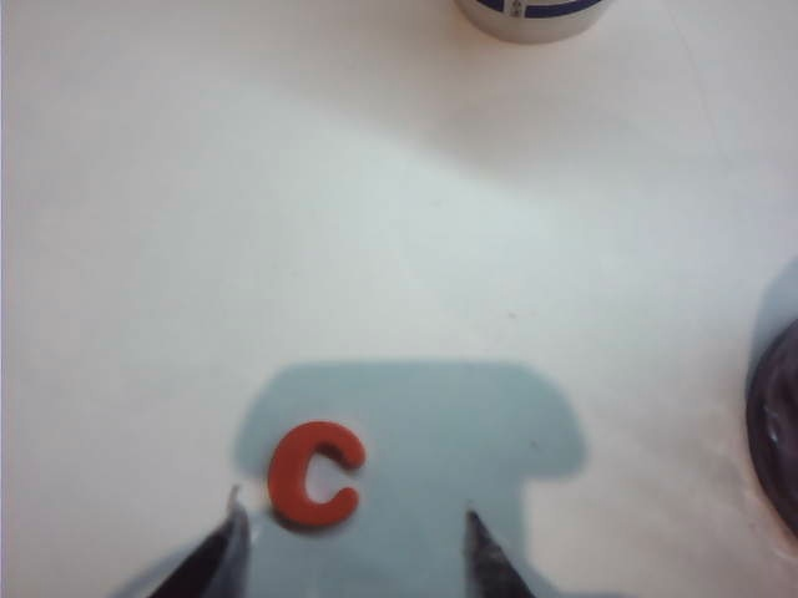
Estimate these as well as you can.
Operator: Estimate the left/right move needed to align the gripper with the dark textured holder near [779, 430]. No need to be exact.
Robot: 9 cm to the right.
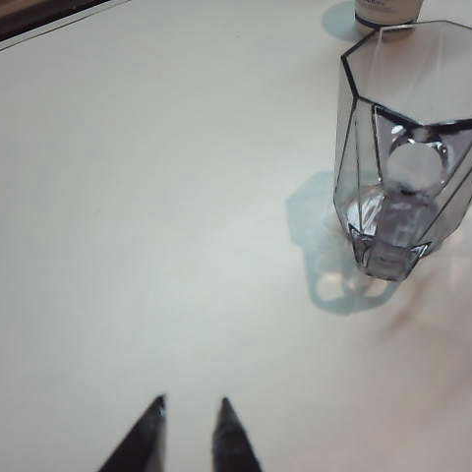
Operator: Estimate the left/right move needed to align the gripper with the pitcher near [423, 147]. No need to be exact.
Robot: 8 cm to the right.
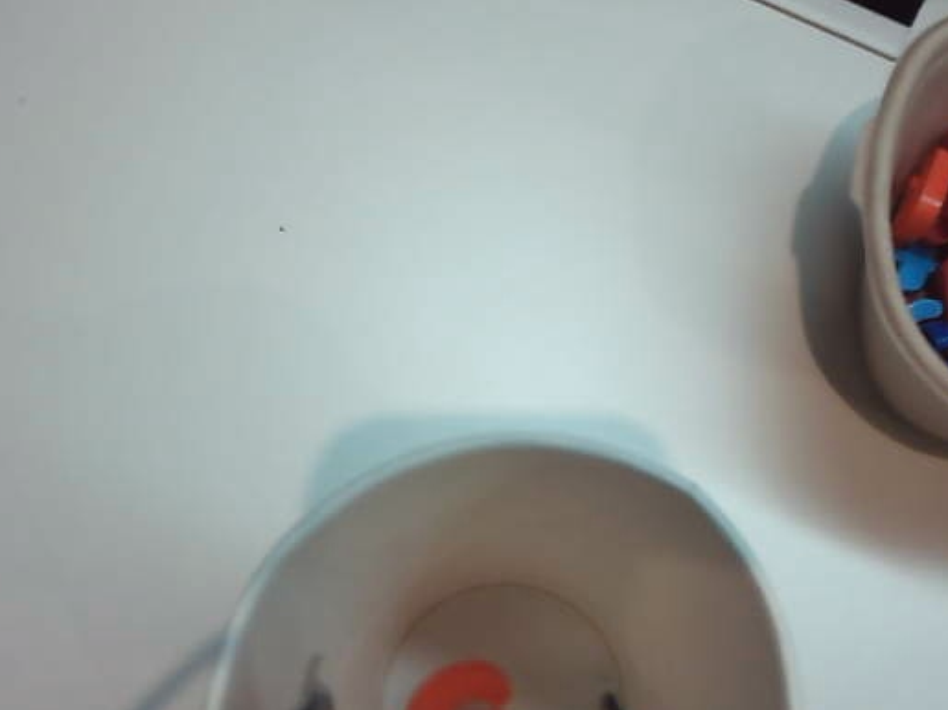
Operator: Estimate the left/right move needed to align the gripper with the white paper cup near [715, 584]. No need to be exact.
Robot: 3 cm to the right.
